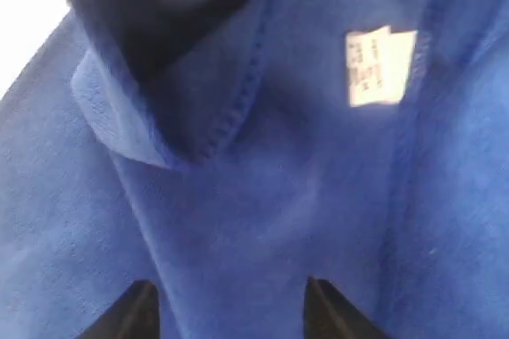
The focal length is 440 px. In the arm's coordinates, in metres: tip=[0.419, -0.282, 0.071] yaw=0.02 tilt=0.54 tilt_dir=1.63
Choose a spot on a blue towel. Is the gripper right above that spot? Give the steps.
Blue towel: pixel (223, 178)
Spot straight below the gripper: (232, 302)
Error right in the picture ≈ -0.003 m
Error up in the picture ≈ 0.046 m
Picture right, in the arm's axes = (cos(yaw), sin(yaw)) = (cos(0.02), sin(0.02)) = (1.000, 0.020)
Picture up, in the arm's axes = (-sin(yaw), cos(yaw)) = (-0.020, 1.000)
Move = error right · picture right + error up · picture up = -0.003 · (1.000, 0.020) + 0.046 · (-0.020, 1.000) = (-0.004, 0.046) m
New position = tip + move = (0.419, -0.282) + (-0.004, 0.046) = (0.415, -0.236) m
Length of the move = √((-0.004)² + 0.046²) = 0.046 m
Lined up (within 0.02 m)? 0.046 ≥ 0.02, so no
